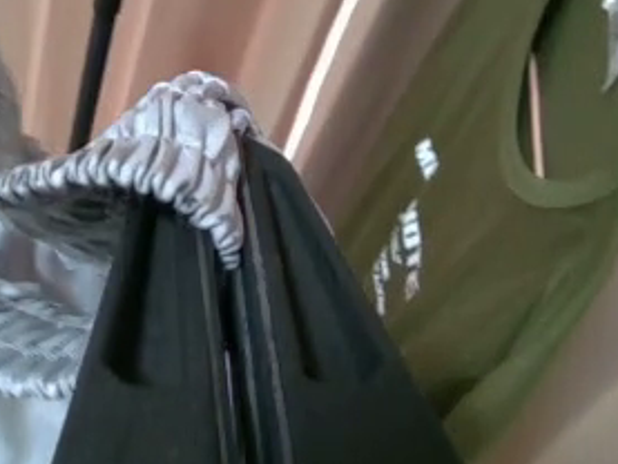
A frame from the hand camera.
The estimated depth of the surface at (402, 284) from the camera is 49.3 centimetres.
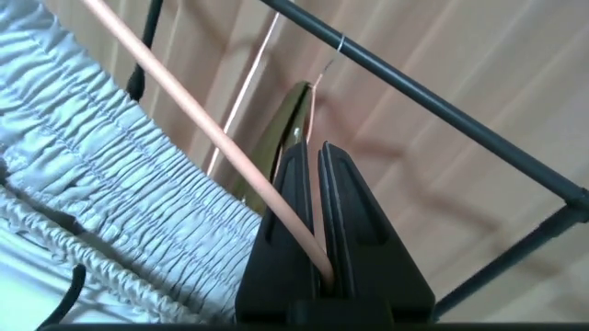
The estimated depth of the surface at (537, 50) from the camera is 48.1 centimetres.
